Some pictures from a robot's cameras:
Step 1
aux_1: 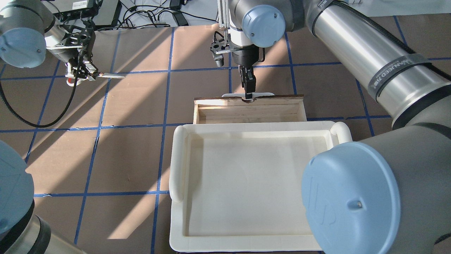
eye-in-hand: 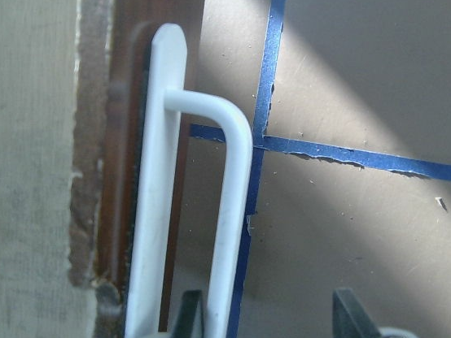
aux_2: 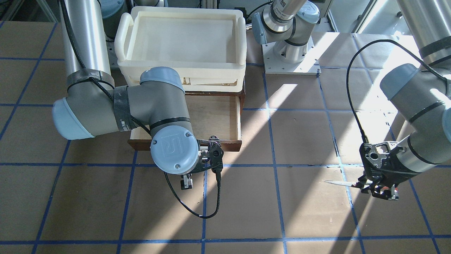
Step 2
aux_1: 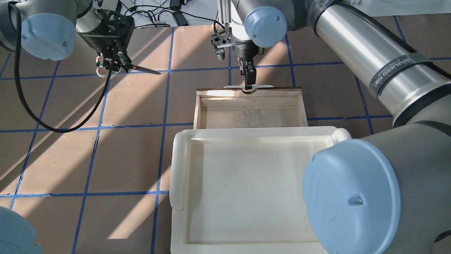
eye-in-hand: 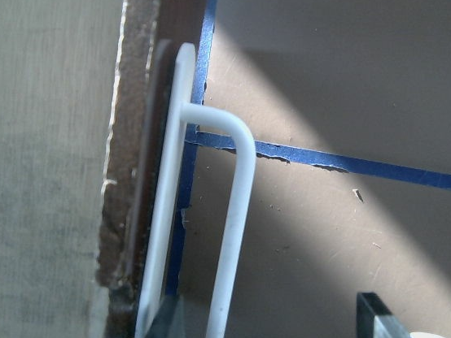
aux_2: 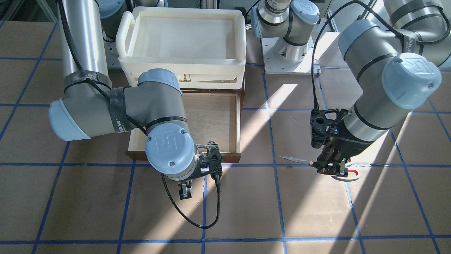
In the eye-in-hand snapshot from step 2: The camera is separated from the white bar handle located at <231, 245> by 0.145 meters.
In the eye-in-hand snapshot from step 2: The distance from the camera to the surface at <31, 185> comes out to 0.185 meters.
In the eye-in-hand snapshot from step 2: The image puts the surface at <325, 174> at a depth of 0.262 meters.
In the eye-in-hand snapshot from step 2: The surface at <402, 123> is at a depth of 0.247 meters.
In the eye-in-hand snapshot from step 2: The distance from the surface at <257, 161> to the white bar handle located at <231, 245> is 0.134 meters.
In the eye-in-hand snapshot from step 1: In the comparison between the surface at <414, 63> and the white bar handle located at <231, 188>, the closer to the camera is the white bar handle located at <231, 188>.
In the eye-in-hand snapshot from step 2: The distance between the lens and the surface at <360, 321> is 0.142 meters.
